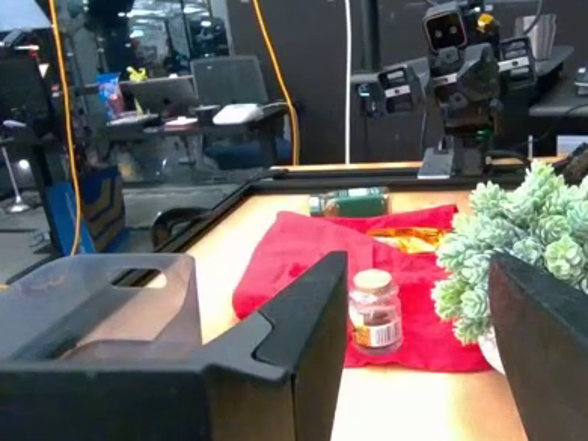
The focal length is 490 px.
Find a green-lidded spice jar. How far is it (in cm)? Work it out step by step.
Location: (356, 202)
Edges: (309, 201), (388, 201)
Apparent size = 388 − 309 = 79 px
Actual size ≈ 12.1 cm
Distance = focal length × actual size / apparent size = 490 × 12.1 / 79 = 75.1 cm
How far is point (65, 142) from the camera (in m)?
2.358
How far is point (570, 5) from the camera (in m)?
2.567
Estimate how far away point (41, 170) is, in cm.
267.2
